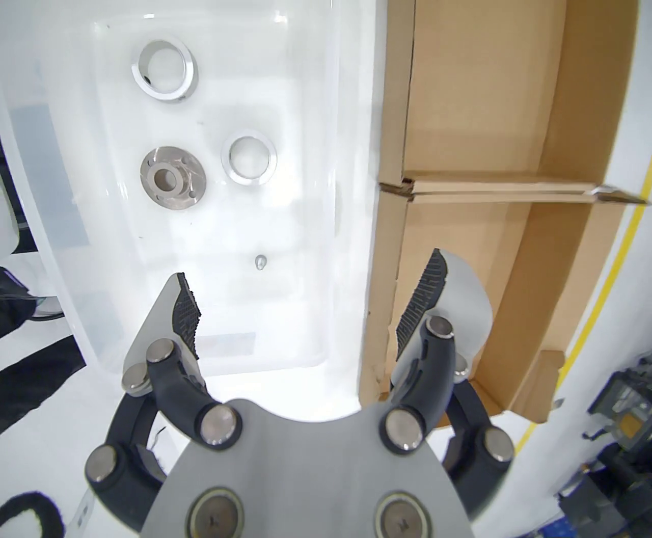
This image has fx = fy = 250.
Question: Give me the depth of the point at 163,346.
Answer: 8.0 centimetres

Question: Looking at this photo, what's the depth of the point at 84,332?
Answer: 18.2 centimetres

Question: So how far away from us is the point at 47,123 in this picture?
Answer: 19.7 centimetres

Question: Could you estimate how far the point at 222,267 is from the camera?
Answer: 27.0 centimetres

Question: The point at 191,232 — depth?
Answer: 25.0 centimetres

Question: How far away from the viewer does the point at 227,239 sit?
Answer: 25.8 centimetres

